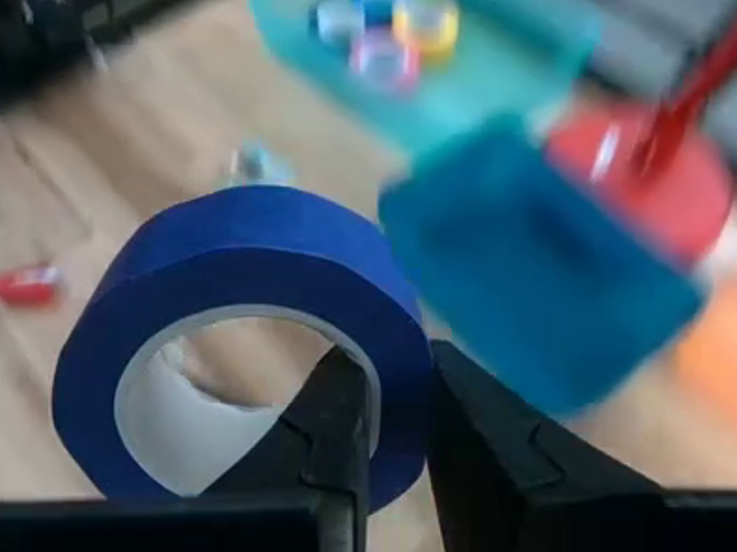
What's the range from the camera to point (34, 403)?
15.4 inches.

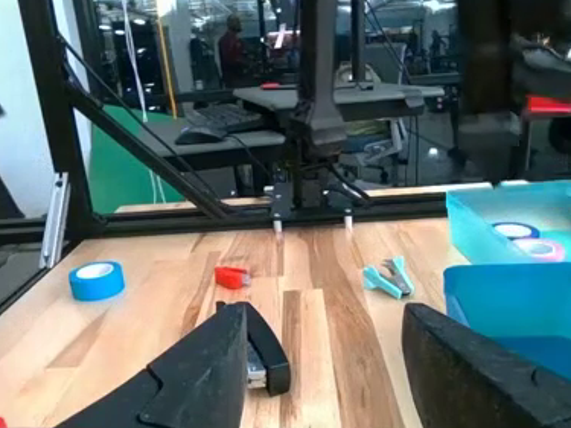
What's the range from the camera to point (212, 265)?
25.3 inches.

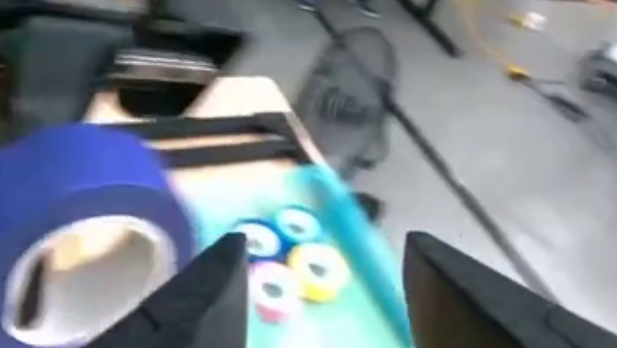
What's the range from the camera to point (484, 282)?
3.3 inches.

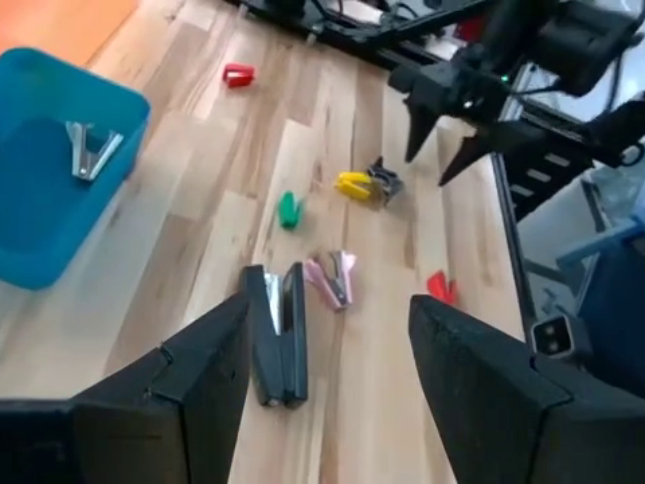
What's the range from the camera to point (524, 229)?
84.6 inches.

